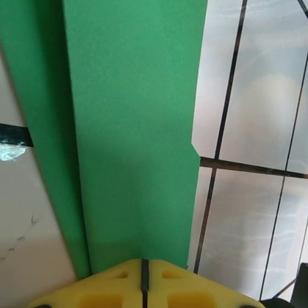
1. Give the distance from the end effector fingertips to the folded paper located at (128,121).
The folded paper located at (128,121) is 0.049 m away.
